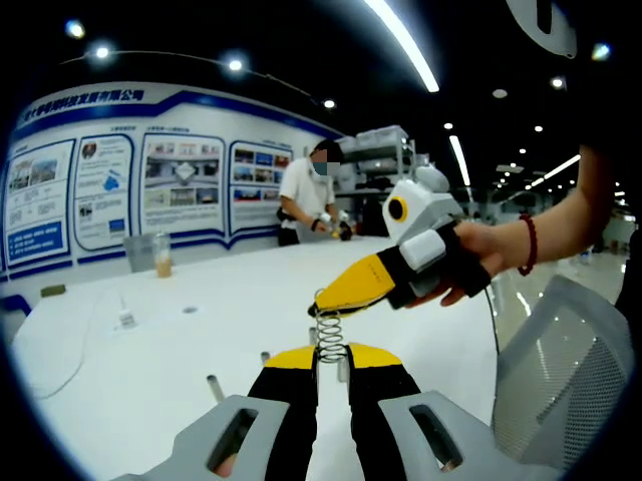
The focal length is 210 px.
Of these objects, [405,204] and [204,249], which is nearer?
[405,204]

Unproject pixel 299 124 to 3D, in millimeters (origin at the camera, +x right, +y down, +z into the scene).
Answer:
(-401, -1808, 2802)

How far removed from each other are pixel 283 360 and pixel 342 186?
2837 mm

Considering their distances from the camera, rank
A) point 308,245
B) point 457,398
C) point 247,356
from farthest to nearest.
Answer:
1. point 308,245
2. point 247,356
3. point 457,398

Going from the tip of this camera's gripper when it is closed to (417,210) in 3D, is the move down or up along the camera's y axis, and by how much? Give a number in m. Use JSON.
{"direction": "up", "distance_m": 0.092}

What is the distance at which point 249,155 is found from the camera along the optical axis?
227.0 centimetres

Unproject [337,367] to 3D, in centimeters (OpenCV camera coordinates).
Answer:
(1.6, 17.6, 27.1)

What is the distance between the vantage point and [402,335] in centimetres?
34.9

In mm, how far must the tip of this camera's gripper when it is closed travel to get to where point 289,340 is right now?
268

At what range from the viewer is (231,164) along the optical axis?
83.20 inches

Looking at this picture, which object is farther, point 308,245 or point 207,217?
point 207,217

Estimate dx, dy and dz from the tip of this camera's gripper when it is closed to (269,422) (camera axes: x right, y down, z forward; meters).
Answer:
(-0.020, -0.007, -0.071)

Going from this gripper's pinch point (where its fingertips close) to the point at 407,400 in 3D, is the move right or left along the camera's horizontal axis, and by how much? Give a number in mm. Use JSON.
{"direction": "right", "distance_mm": 23}

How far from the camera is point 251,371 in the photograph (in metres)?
0.258

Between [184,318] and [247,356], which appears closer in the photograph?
[247,356]

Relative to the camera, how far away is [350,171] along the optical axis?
2.828m

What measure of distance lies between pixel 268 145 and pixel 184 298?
8.034ft

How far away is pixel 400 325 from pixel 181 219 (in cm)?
215.6

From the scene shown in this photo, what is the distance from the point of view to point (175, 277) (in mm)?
684

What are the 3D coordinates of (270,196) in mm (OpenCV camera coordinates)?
(-711, -619, 2596)

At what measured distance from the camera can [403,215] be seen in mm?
205

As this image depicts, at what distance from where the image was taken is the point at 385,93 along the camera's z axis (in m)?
2.678

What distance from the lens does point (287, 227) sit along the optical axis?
1652 mm

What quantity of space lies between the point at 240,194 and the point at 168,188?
866 mm

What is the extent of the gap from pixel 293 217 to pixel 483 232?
4.969 ft

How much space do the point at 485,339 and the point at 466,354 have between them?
0.067 m

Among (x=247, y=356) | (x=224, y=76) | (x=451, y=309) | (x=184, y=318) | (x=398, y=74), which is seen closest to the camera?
(x=247, y=356)
